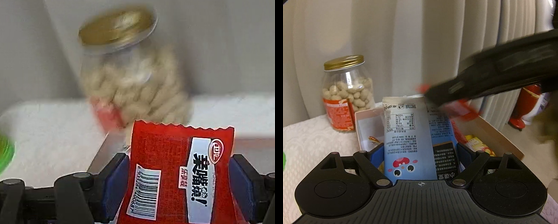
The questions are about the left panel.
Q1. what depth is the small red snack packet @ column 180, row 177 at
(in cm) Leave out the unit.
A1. 13.7

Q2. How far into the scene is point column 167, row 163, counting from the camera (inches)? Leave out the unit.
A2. 5.6

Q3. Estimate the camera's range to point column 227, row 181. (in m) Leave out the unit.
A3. 0.131

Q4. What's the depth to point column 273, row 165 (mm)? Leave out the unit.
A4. 256

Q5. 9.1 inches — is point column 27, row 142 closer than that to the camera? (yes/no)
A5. no

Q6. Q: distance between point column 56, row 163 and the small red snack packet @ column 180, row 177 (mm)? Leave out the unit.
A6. 288

